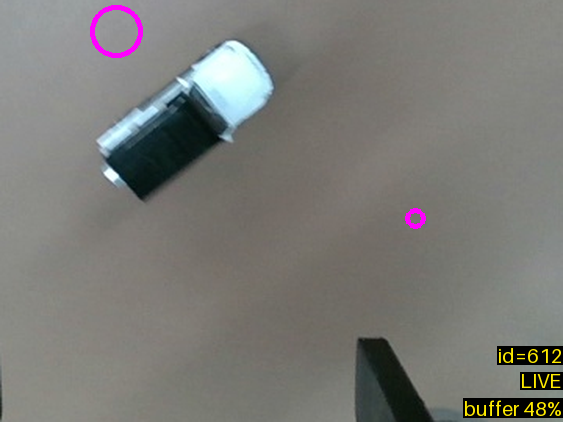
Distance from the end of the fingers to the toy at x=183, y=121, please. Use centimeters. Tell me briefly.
About 24.3 centimeters.
